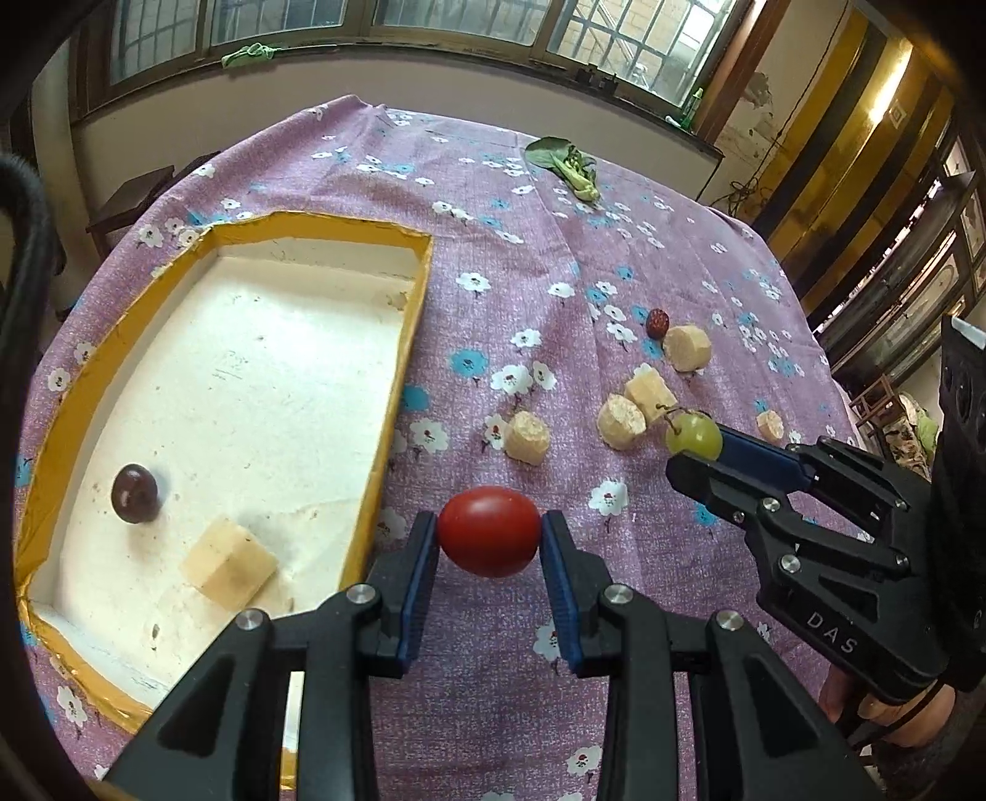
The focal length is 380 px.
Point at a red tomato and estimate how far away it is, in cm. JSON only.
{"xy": [489, 529], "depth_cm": 10.7}
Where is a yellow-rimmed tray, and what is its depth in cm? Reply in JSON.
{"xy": [394, 394], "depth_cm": 15.0}
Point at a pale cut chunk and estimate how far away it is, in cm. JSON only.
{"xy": [227, 566], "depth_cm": 11.2}
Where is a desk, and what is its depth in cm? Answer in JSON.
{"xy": [493, 184], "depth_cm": 38.5}
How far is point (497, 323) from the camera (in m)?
0.256
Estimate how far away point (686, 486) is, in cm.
13.9
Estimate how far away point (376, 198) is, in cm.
30.7
